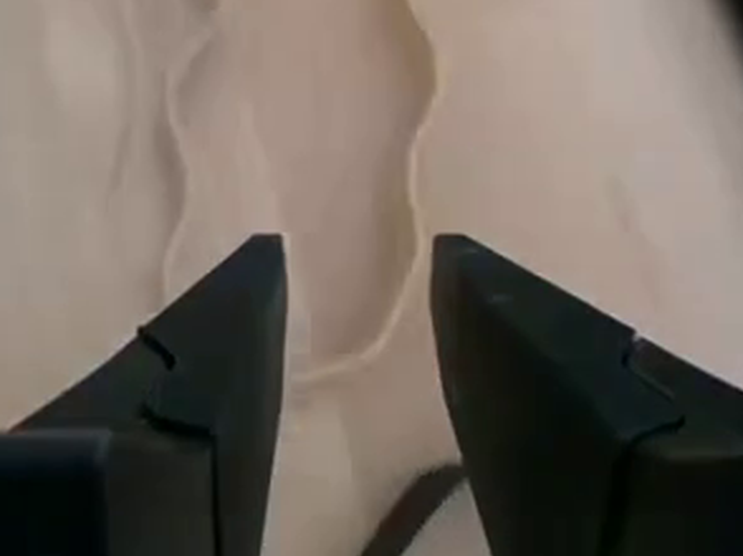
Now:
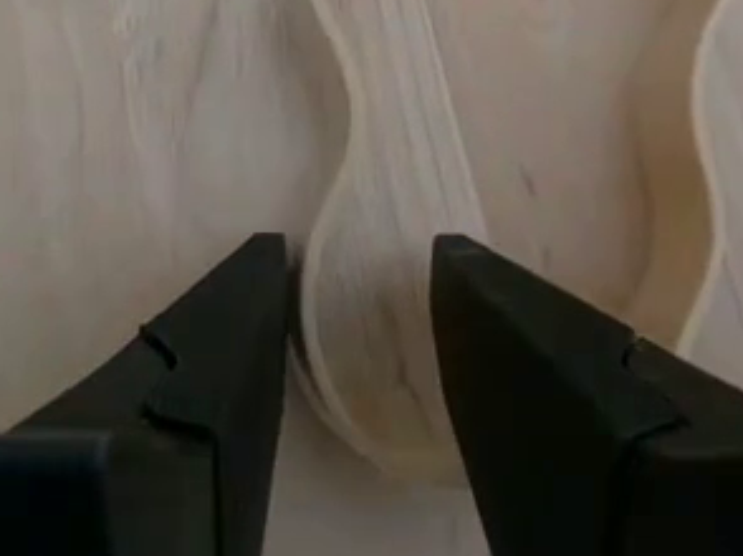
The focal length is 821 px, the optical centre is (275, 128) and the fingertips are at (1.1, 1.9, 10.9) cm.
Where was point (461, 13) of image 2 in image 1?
[272, 132]
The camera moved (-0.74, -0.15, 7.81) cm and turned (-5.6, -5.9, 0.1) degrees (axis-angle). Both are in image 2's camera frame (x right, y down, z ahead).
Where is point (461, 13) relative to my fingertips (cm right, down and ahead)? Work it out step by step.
Match in image 1: (272, 132)
Lens distortion: small
With the camera's turn undone = (272, 132) rotated by (5.6, 5.9, -0.1) degrees = (357, 51)
Shift in x = 357 - 461 = -104 px
Pixels from centre = 357 - 275 = 82 px
Depth = (focal length · move right - pixels from centre · move ahead) / shift = (821 · (-0.74) - 82 · 7.81) / (-104) = (-607.54 - 640.42) / (-104) = -1247.96 / (-104) = 12.0 cm
Right of the camera = (x - centre x) · depth / focal length = (461 - 275) · 12.0 / 821 = 2.7 cm
Down from the camera = (y - centre y) · depth / focal length = (13 - 128) · 12.0 / 821 = -1.7 cm
From the fingertips = (right, down, depth) - fingertips = (2.7, -1.7, 12.0) - (1.1, 1.9, 10.9) = (1.6, -3.6, 1.1) cm
Between the fingers? no
